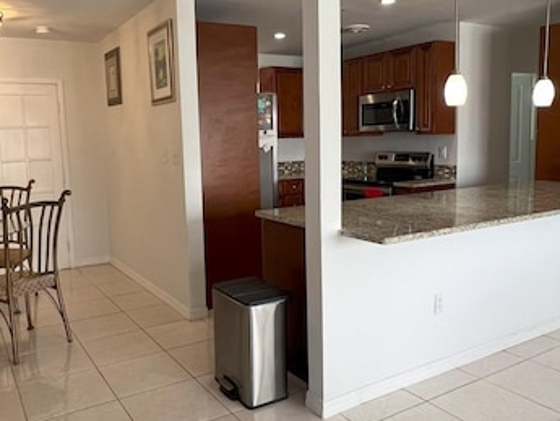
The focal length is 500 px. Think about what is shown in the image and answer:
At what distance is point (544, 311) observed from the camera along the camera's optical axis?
349 centimetres

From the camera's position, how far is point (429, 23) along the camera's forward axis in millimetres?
4908

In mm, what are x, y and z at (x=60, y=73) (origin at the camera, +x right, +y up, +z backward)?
(-2230, 1387, -4894)

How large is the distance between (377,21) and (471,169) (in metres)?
1.83

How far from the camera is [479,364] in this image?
305 cm

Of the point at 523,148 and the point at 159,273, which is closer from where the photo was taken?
the point at 159,273

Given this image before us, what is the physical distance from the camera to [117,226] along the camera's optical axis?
507cm

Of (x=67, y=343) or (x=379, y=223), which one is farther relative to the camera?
(x=67, y=343)

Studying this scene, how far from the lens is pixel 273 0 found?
3.71 meters

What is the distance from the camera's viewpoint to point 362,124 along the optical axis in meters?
5.63

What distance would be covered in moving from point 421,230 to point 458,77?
3.90 feet

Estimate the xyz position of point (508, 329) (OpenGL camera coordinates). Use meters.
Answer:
(1.41, -0.73, -3.28)

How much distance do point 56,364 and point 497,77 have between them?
4.89m

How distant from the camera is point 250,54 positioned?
13.0ft

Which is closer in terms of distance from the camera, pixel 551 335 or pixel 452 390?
pixel 452 390

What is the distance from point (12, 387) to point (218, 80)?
8.13 ft

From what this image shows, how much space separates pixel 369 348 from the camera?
2.60 metres

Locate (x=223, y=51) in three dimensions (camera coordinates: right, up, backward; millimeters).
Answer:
(-446, 1230, -3813)

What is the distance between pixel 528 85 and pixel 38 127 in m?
5.20

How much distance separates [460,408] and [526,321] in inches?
43.7

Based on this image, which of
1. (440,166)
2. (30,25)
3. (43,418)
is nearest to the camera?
(43,418)

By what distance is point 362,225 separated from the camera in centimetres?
246

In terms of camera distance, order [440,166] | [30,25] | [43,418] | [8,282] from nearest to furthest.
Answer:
[43,418] < [8,282] < [30,25] < [440,166]
